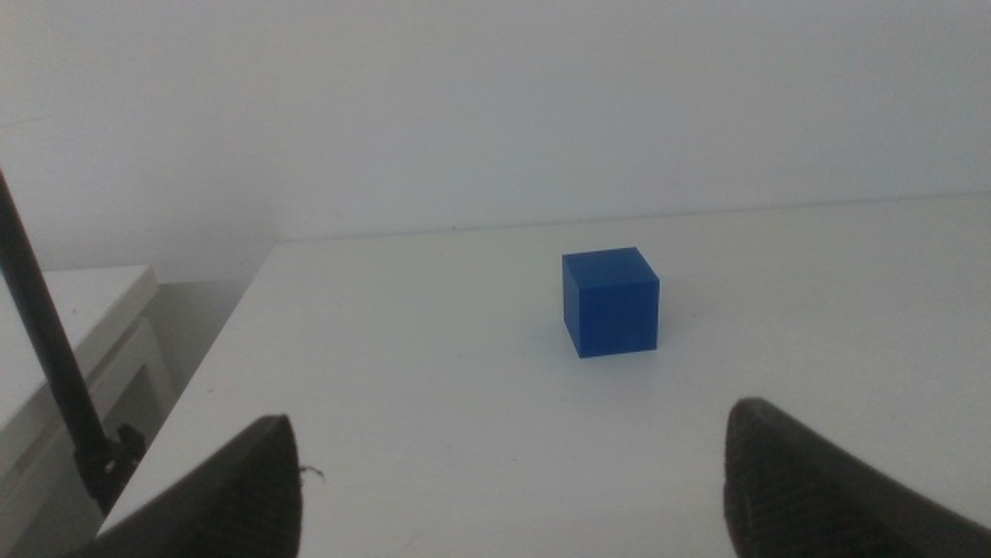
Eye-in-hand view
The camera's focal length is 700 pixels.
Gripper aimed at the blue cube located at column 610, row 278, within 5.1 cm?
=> no
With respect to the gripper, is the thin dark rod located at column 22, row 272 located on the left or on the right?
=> Left, I think.
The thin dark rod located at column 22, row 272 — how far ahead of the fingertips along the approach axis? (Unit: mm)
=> About 288 mm.
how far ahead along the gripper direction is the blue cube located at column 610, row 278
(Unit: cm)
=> About 29.7 cm along the axis.
